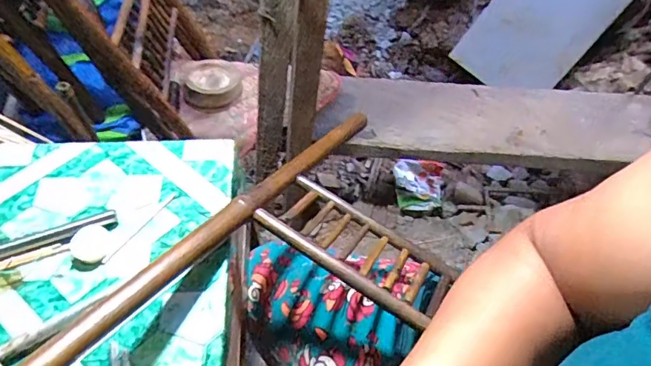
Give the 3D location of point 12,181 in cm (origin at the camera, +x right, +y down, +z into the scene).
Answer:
(-30.7, -0.2, 45.4)

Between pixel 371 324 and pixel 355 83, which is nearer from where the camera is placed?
pixel 371 324

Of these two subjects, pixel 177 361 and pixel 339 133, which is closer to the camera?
pixel 177 361

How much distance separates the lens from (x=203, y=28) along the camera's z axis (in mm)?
1289

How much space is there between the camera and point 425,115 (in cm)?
89.1

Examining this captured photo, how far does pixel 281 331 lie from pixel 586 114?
0.785m

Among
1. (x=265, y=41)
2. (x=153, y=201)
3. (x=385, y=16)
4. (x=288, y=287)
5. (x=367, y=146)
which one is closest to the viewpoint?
(x=153, y=201)

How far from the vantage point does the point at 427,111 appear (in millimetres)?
897

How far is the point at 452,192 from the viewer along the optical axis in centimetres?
108.4

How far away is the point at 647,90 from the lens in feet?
3.319

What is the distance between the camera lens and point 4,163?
1.519ft

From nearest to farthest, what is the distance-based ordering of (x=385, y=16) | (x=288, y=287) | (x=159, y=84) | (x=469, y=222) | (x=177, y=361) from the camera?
(x=177, y=361), (x=288, y=287), (x=159, y=84), (x=469, y=222), (x=385, y=16)

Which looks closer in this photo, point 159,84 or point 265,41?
point 265,41

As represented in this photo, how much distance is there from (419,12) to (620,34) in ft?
1.585

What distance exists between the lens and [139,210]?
0.438m

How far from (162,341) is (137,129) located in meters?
0.468

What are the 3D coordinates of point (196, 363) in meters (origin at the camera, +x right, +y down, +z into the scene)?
(-0.102, 0.142, 0.365)

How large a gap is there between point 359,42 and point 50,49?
30.30 inches

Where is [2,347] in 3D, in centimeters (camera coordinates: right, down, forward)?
(-25.1, 12.8, 36.1)

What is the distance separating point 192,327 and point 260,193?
0.134 meters

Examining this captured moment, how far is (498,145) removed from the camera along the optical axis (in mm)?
866

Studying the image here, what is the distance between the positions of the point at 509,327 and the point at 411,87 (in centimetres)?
71.2

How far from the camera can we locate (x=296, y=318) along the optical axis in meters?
0.490
